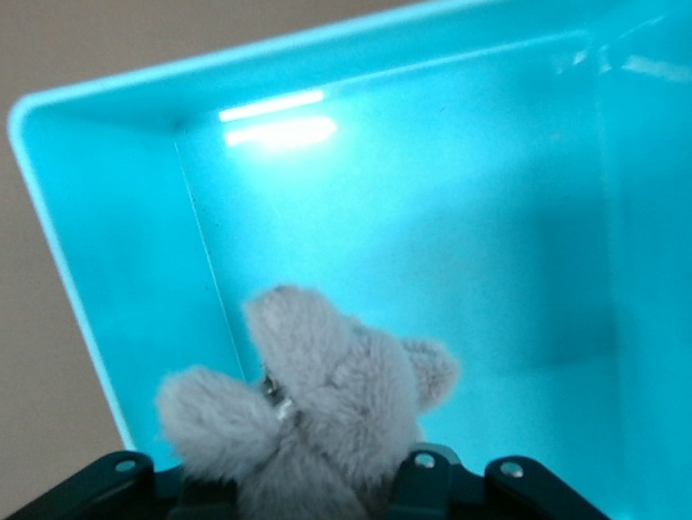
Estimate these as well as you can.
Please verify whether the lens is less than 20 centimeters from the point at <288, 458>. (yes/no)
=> Yes.
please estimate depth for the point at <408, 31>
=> Roughly 16.8 centimeters.
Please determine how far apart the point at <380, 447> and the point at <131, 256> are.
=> Roughly 15.6 centimeters.
